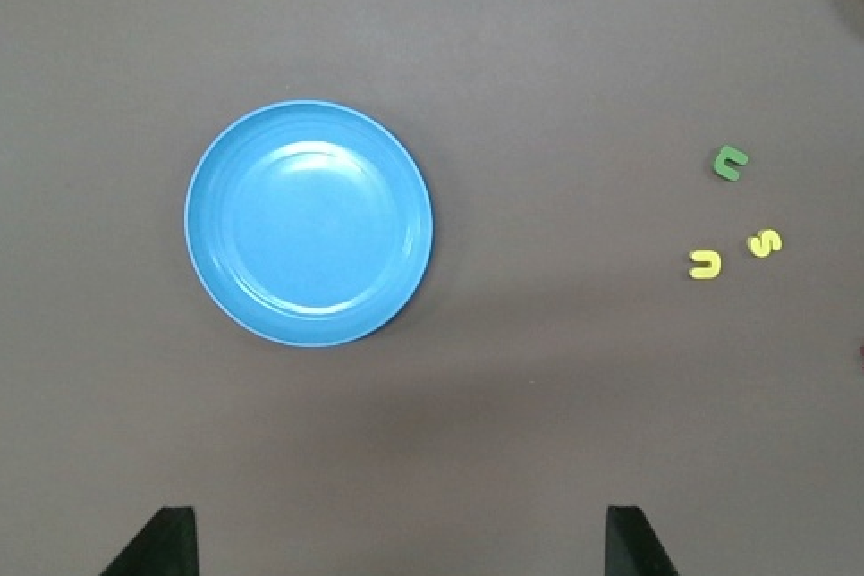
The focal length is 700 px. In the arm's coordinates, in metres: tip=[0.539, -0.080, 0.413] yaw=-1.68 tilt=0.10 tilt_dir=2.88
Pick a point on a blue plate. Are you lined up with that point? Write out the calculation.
Blue plate: pixel (308, 220)
Spot straight below the gripper: (442, 241)
Gap right in the picture: about -0.110 m
Gap up in the picture: about 0.020 m
Picture right, in the arm's axes = (cos(yaw), sin(yaw)) = (cos(-1.68), sin(-1.68)) = (-0.109, -0.994)
Picture up, in the arm's axes = (-sin(yaw), cos(yaw)) = (0.994, -0.109)
Move = gap right * picture right + gap up * picture up = -0.110 * (-0.109, -0.994) + 0.020 * (0.994, -0.109) = (0.032, 0.107) m
Target = tip + move = (0.539, -0.080) + (0.032, 0.107) = (0.571, 0.027) m
Length of the move = sqrt(0.032^2 + 0.107^2) = 0.112 m
Lined up (within 0.02 m)? 0.112 >= 0.02, so no
